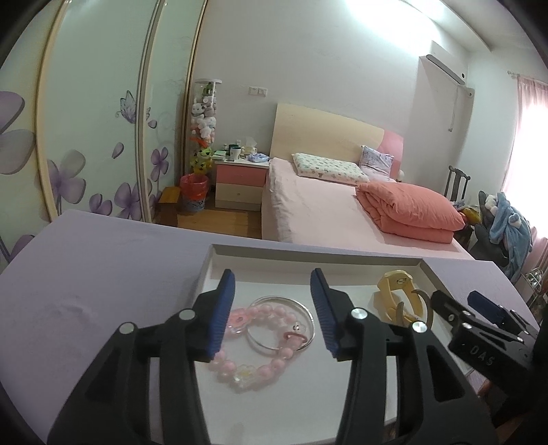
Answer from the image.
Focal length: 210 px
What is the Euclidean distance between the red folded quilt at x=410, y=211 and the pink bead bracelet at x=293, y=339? 44.2 in
